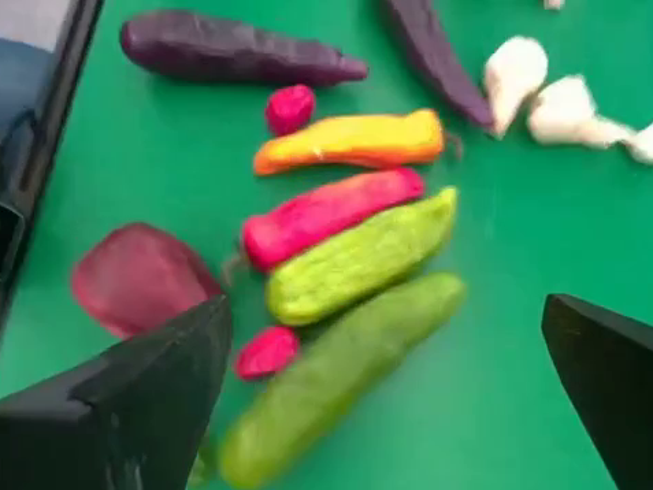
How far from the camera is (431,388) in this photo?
0.882 feet

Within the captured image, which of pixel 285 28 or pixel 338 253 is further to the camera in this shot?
pixel 285 28

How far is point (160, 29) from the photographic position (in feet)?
0.938

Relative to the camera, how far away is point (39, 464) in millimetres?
50

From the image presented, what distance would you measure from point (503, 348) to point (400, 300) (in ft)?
0.286

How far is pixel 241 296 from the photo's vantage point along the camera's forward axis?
27.8 centimetres

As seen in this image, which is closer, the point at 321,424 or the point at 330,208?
the point at 321,424

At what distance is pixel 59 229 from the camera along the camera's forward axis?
0.944ft

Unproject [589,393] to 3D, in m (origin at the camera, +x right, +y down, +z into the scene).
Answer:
(0.054, 0.030, 0.088)

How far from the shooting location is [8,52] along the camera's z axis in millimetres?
326

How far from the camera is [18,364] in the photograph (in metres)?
0.262

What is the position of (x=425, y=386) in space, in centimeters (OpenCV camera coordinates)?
(6.0, 8.7, 26.9)

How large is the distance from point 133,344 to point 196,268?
16.4cm

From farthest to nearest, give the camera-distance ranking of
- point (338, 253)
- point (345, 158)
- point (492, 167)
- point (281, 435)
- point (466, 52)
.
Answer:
point (466, 52)
point (492, 167)
point (345, 158)
point (338, 253)
point (281, 435)

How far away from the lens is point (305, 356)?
23.4cm

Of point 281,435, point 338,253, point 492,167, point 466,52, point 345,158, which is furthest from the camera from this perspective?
point 466,52

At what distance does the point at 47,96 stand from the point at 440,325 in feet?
1.008

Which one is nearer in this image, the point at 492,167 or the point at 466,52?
the point at 492,167

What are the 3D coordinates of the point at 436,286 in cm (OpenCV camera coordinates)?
(6.3, 2.4, 25.1)

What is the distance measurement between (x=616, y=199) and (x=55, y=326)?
38.5 centimetres

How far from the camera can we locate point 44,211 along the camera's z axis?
0.953 ft

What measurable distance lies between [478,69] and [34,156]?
325 mm
